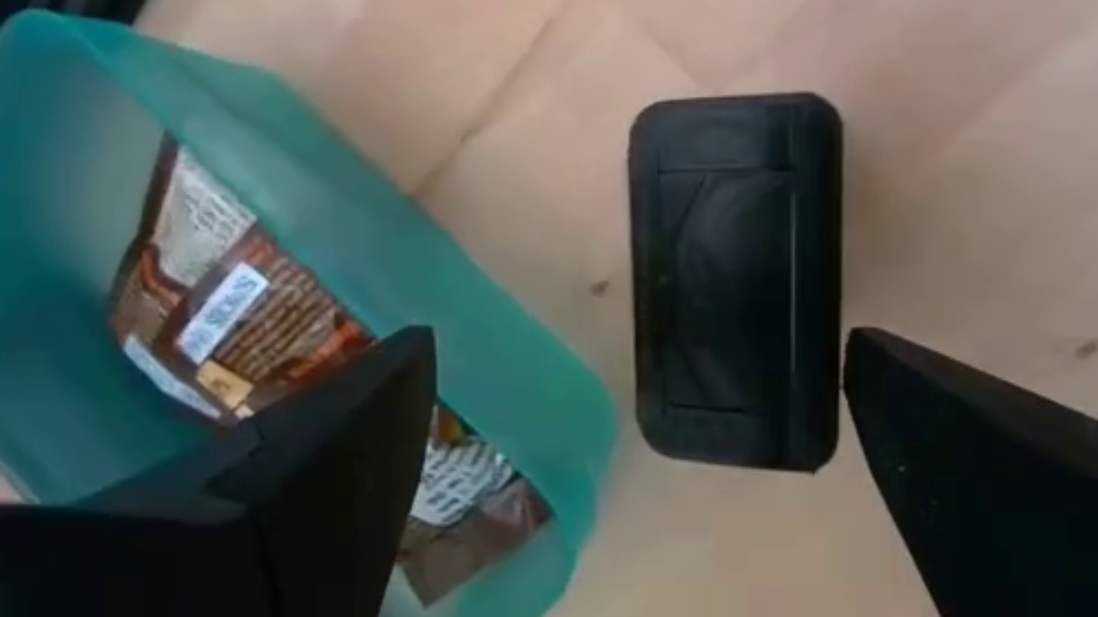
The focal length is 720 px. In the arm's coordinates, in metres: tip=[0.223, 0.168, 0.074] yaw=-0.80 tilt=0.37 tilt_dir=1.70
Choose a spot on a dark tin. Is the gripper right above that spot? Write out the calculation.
Dark tin: pixel (731, 279)
Going straight down, the gripper lands at: (639, 368)
Error right in the picture: about 0.013 m
Error up in the picture: about 0.015 m
Picture right, in the arm's axes = (cos(yaw), sin(yaw)) = (cos(-0.80), sin(-0.80)) = (0.697, -0.717)
Picture up, in the arm's axes = (-sin(yaw), cos(yaw)) = (0.717, 0.697)
Move = error right * picture right + error up * picture up = 0.013 * (0.697, -0.717) + 0.015 * (0.717, 0.697) = (0.020, 0.001) m
Goal = tip + move = (0.223, 0.168) + (0.020, 0.001) = (0.243, 0.169) m
Length of the move = sqrt(0.020^2 + 0.001^2) = 0.02002 m
Lined up (within 0.02 m)? 0.02002 >= 0.02, so no
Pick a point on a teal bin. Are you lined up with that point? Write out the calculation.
Teal bin: pixel (58, 129)
Going straight down, the gripper lands at: (639, 368)
Error right in the picture: about -0.164 m
Error up in the picture: about 0.039 m
Picture right, in the arm's axes = (cos(yaw), sin(yaw)) = (cos(-0.80), sin(-0.80)) = (0.697, -0.717)
Picture up, in the arm's axes = (-sin(yaw), cos(yaw)) = (0.717, 0.697)
Move = error right * picture right + error up * picture up = -0.164 * (0.697, -0.717) + 0.039 * (0.717, 0.697) = (-0.086, 0.145) m
Goal = tip + move = (0.223, 0.168) + (-0.086, 0.145) = (0.137, 0.313) m
Length of the move = sqrt((-0.086)^2 + 0.145^2) = 0.169 m
Lined up (within 0.02 m)? 0.169 >= 0.02, so no
